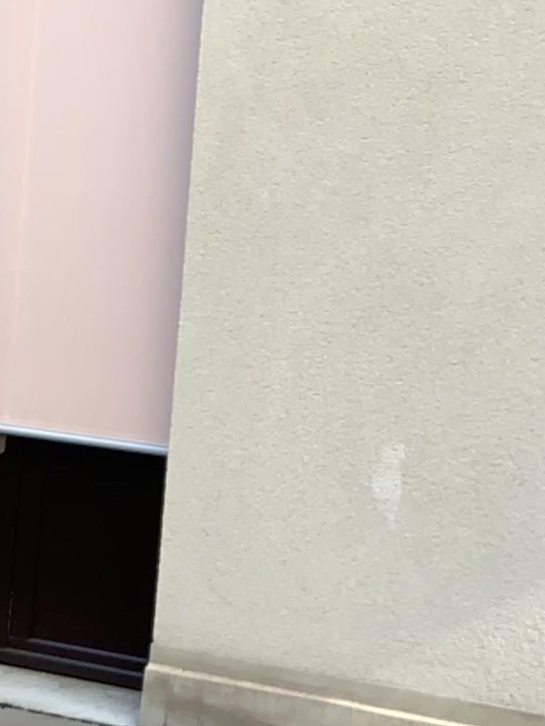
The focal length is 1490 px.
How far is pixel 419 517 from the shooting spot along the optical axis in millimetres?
4795

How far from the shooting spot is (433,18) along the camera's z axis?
482 cm

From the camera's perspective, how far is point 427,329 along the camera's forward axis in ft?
15.8

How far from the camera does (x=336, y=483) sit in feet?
16.2

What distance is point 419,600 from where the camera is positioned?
4785 mm
